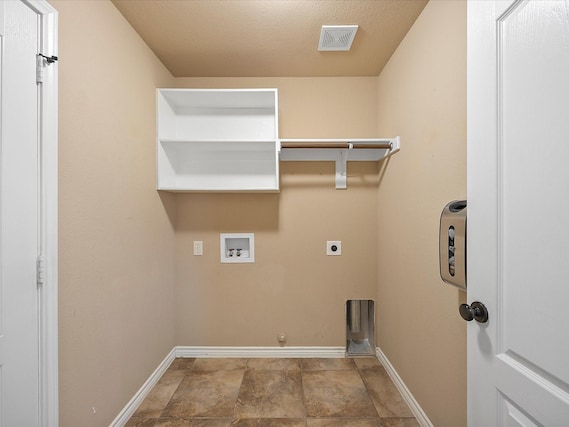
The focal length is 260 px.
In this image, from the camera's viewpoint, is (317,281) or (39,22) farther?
(317,281)

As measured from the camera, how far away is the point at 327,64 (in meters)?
2.15

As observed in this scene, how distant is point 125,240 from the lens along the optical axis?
1.65 m

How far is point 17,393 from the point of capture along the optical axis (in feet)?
3.25

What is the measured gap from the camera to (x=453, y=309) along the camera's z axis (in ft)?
4.20

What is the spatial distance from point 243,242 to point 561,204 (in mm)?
2142

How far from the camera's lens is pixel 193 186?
2.25 metres

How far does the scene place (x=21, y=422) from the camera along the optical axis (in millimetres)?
1004

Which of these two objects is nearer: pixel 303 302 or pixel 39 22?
pixel 39 22

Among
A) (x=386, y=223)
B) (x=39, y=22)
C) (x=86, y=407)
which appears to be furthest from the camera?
(x=386, y=223)

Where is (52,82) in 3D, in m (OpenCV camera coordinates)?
(-0.98, -0.55, 1.11)

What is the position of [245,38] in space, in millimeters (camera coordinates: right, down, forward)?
(-272, -1228, 1830)

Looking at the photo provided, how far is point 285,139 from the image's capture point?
2150 millimetres

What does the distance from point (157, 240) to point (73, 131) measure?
3.32ft

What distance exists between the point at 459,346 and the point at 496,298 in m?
0.62

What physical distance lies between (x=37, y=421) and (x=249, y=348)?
1525 mm

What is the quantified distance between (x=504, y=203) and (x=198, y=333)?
245cm

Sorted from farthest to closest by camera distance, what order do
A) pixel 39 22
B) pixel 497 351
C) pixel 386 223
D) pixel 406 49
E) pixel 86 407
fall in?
pixel 386 223
pixel 406 49
pixel 86 407
pixel 39 22
pixel 497 351

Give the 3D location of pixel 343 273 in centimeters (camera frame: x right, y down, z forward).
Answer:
(54, 55, 238)

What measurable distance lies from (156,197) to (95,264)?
77cm

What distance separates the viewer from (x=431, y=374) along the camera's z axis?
1471mm

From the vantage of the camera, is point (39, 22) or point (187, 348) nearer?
point (39, 22)

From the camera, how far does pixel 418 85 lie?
1613mm
